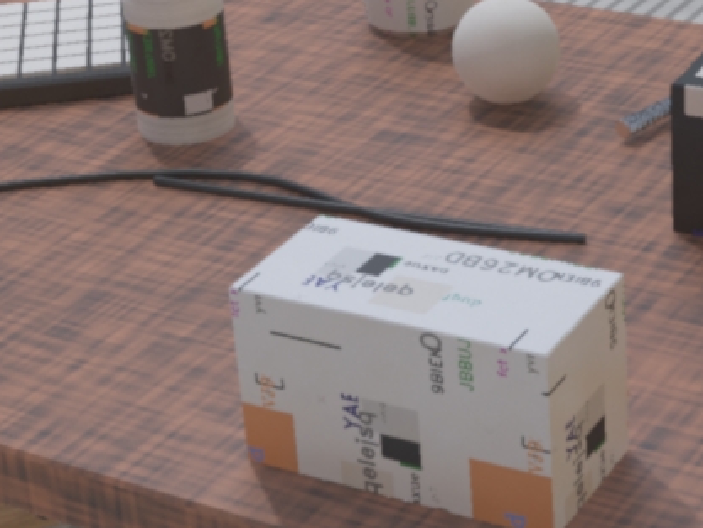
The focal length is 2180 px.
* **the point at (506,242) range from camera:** 1005 mm
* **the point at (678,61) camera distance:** 1180 mm
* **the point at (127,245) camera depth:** 1033 mm
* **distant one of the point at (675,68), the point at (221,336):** The point at (675,68)
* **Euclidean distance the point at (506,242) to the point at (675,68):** 218 mm
